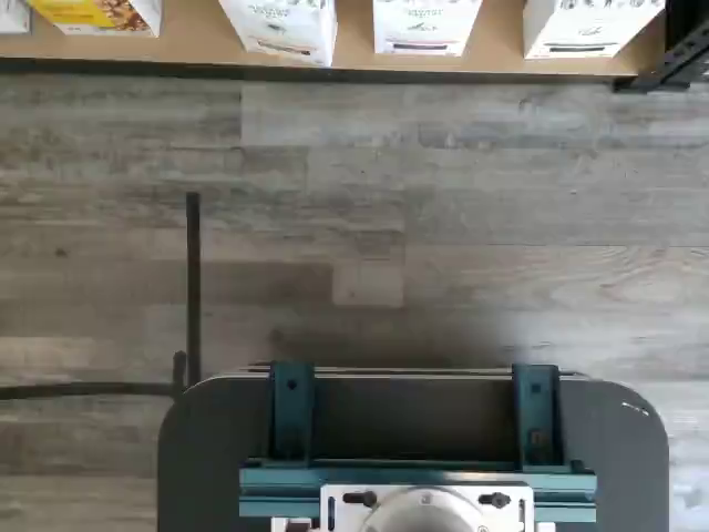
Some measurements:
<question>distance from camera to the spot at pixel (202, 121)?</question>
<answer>100.2 cm.</answer>
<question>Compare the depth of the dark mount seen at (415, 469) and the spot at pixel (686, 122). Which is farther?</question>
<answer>The spot at pixel (686, 122).</answer>
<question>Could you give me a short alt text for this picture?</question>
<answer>A downward view from a robot's wrist camera shows its teal and grey hardware above a wood-look floor, with packages on a shelf.</answer>
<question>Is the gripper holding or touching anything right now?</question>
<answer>No, it doesn't appear to be holding or touching anything.</answer>
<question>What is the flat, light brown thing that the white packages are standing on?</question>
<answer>A shelf</answer>
